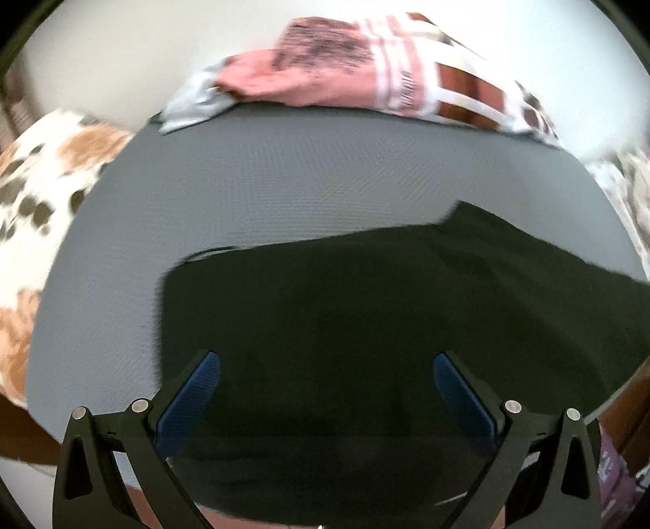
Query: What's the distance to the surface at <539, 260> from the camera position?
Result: 7.6 in
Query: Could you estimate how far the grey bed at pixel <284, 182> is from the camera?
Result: 10.3 in
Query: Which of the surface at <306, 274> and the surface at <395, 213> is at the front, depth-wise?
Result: the surface at <306, 274>
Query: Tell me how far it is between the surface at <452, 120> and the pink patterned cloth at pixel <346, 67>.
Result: 7.8 in
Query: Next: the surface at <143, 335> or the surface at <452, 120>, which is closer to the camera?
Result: the surface at <143, 335>
